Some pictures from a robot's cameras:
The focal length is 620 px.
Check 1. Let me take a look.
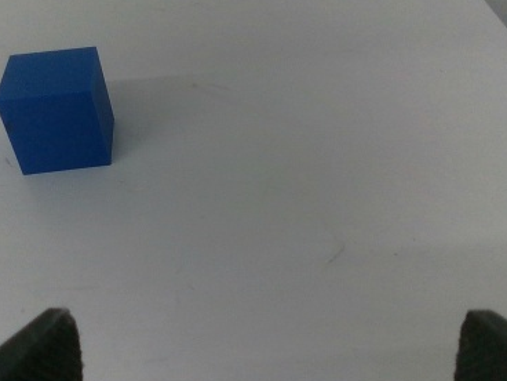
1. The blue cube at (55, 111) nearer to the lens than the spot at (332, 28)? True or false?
True
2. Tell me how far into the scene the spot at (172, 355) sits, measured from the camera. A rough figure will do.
About 11 inches
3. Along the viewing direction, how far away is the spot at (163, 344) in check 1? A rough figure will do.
About 11 inches
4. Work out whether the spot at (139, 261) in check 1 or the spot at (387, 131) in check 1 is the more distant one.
The spot at (387, 131) in check 1
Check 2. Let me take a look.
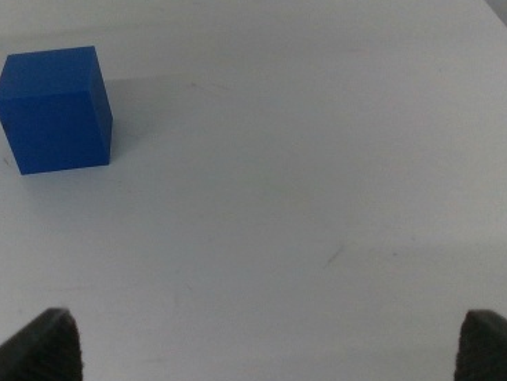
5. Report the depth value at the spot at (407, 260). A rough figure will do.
About 12 inches
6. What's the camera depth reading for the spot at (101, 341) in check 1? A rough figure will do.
About 11 inches
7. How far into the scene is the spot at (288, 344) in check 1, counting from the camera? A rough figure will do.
About 11 inches
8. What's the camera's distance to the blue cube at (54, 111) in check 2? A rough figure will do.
About 13 inches
